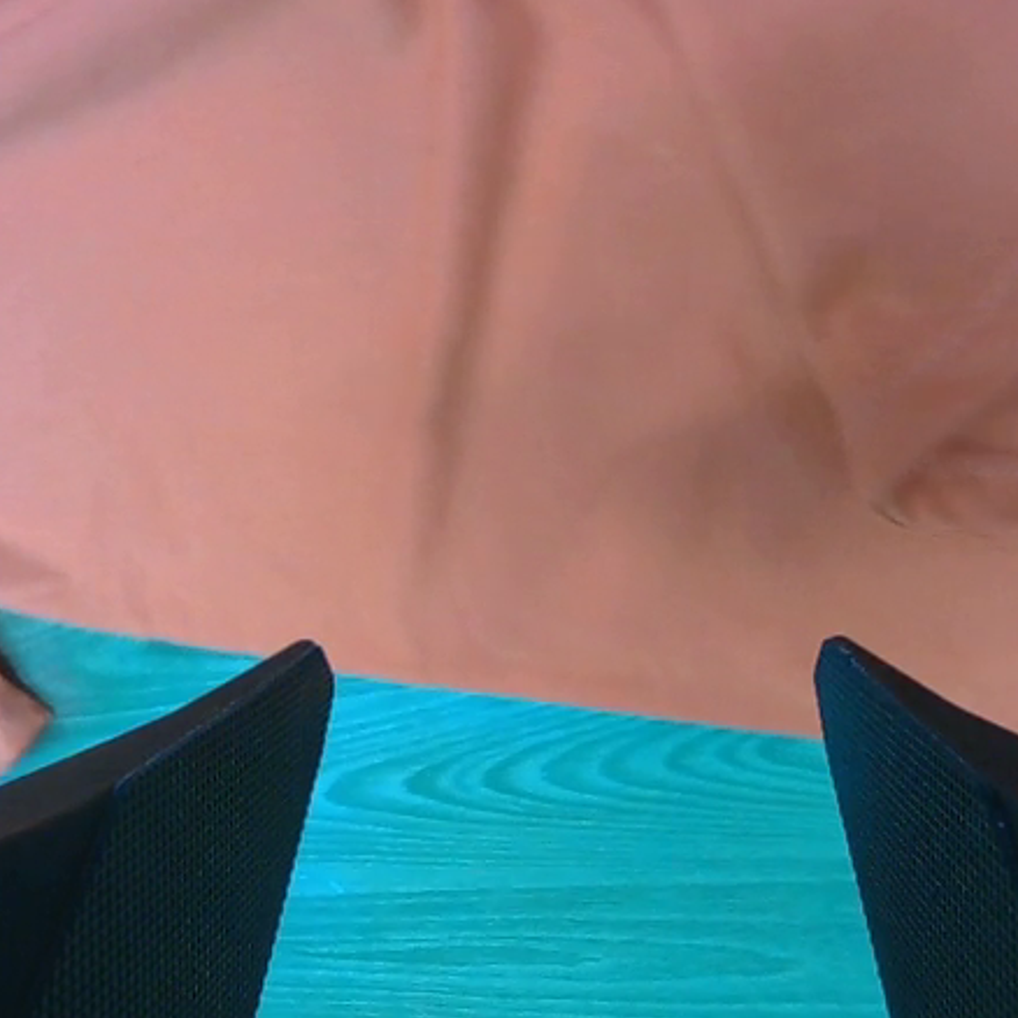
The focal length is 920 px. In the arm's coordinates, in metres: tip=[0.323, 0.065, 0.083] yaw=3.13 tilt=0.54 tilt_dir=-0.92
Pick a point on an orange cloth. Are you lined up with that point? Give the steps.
Orange cloth: pixel (563, 338)
Going straight down, the gripper lands at: (682, 499)
Gap right in the picture ≈ -0.027 m
Gap up in the picture ≈ 0.035 m
Picture right, in the arm's axes = (cos(yaw), sin(yaw)) = (cos(3.13), sin(3.13)) = (-1.000, 0.012)
Picture up, in the arm's axes = (-sin(yaw), cos(yaw)) = (-0.012, -1.000)
Move = gap right × picture right + gap up × picture up = -0.027 × (-1.000, 0.012) + 0.035 × (-0.012, -1.000) = (0.027, -0.035) m
Target = tip + move = (0.323, 0.065) + (0.027, -0.035) = (0.350, 0.030) m
Length of the move = √(0.027² + (-0.035)²) = 0.044 m
Lined up (within 0.02 m)? 0.044 ≥ 0.02, so no
